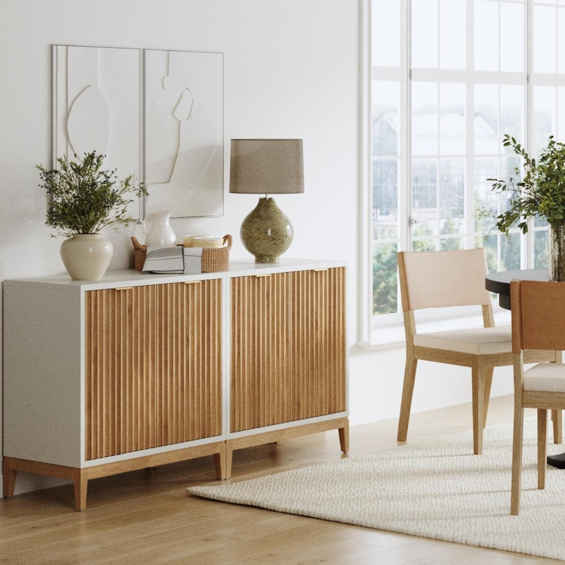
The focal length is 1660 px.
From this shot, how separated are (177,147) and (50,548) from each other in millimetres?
2382

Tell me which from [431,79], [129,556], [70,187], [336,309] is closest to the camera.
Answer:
[129,556]

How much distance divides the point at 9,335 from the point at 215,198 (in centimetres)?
153

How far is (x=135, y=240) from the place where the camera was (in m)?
7.02

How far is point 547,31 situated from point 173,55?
3.82m

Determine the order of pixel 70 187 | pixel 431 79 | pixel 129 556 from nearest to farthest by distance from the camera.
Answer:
pixel 129 556, pixel 70 187, pixel 431 79

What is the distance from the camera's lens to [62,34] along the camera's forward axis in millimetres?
6699

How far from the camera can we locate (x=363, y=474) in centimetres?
694

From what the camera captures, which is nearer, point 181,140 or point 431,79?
point 181,140

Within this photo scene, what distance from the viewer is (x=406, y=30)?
9.13 metres

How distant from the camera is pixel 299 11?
818cm

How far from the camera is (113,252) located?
7.03 meters

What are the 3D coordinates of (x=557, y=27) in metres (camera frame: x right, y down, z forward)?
(1.74, -1.61, 10.51)

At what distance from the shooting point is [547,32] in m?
10.4

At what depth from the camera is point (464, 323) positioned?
377 inches

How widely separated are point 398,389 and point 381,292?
58cm

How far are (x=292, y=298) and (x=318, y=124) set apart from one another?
1.35 metres

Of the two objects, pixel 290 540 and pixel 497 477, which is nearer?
pixel 290 540

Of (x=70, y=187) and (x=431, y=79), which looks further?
(x=431, y=79)

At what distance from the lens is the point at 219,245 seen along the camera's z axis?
714 cm

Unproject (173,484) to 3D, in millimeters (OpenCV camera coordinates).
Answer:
(-453, 835, 6878)

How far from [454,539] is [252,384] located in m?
1.73

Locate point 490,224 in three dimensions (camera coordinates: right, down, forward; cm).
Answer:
(126, -35, 1004)
